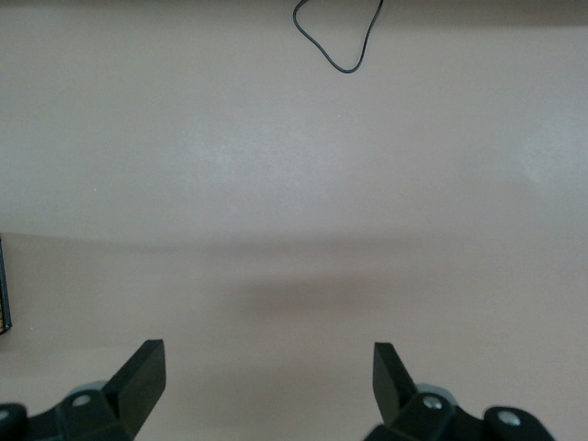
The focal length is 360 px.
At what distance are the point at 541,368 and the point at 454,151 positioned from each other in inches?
16.03

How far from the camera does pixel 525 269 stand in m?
0.593

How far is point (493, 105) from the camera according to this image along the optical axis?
22.34 inches

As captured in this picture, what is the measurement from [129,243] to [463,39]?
0.619 metres

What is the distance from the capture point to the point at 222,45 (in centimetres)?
54.0

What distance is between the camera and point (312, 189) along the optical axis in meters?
0.565

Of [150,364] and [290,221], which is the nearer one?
[150,364]

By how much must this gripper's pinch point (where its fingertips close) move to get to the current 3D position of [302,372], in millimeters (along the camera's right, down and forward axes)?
(21, 190, 424)

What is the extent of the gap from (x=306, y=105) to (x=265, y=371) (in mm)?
435

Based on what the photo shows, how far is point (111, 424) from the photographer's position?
96 millimetres

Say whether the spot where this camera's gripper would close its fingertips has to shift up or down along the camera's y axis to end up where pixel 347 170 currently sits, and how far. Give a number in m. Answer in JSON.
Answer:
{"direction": "up", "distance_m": 0.141}

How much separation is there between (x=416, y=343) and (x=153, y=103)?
0.572m

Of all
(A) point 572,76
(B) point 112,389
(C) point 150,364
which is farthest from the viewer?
(A) point 572,76

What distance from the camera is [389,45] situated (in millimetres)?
552

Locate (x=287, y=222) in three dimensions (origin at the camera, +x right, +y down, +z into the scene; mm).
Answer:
(-15, 1, 567)

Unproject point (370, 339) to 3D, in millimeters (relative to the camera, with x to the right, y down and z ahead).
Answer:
(123, 195, 589)

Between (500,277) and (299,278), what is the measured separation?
0.338 m

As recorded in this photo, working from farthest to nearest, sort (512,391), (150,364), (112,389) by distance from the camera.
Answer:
1. (512,391)
2. (150,364)
3. (112,389)

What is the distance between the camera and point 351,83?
0.554 metres

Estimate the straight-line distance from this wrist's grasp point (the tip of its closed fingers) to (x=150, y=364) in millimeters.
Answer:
54

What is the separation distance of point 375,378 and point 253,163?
0.452 m

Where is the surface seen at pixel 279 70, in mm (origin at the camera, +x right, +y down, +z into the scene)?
(-26, -234, 547)

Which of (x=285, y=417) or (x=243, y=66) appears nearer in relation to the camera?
(x=243, y=66)

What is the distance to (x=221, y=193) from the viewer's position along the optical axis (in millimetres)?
558

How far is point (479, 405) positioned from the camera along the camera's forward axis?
60.8 cm

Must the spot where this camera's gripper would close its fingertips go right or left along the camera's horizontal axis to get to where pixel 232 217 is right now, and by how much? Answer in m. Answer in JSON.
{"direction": "left", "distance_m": 0.089}

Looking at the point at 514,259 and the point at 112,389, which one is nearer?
the point at 112,389
